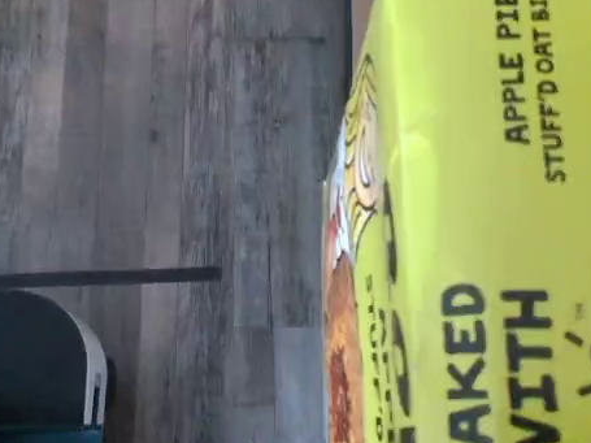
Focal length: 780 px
[request] Depth difference? point (38, 195) vs. point (59, 391). Use centimetres.
[reply] 38.9
[request] Depth estimate for point (31, 109), please. Use centimetres.
[reply] 109.5
[request] Point (172, 395): more than 70 cm from the lens or not? True or false?
[reply] true
[request] distance camera point (94, 198)
Use centimetres.
[reply] 106.3
